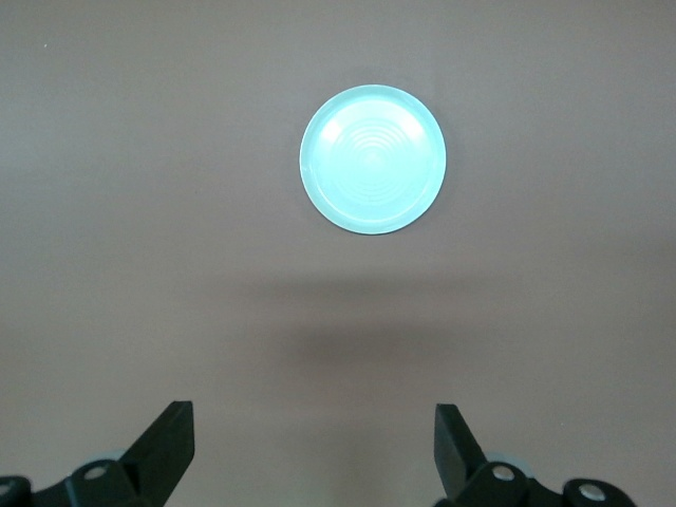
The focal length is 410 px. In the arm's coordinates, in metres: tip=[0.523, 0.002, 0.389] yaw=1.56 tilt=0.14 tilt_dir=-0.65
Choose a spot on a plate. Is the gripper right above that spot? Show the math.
Plate: pixel (372, 147)
Going straight down, the gripper lands at: (357, 246)
Error right in the picture ≈ 0.022 m
Error up in the picture ≈ 0.128 m
Picture right, in the arm's axes = (cos(yaw), sin(yaw)) = (cos(1.56), sin(1.56)) = (0.011, 1.000)
Picture up, in the arm's axes = (-sin(yaw), cos(yaw)) = (-1.000, 0.011)
Move = error right × picture right + error up × picture up = 0.022 × (0.011, 1.000) + 0.128 × (-1.000, 0.011) = (-0.128, 0.023) m
New position = tip + move = (0.523, 0.002) + (-0.128, 0.023) = (0.395, 0.025) m
Distance to move = √((-0.128)² + 0.023²) = 0.130 m
Lined up (within 0.02 m)? 0.130 ≥ 0.02, so no
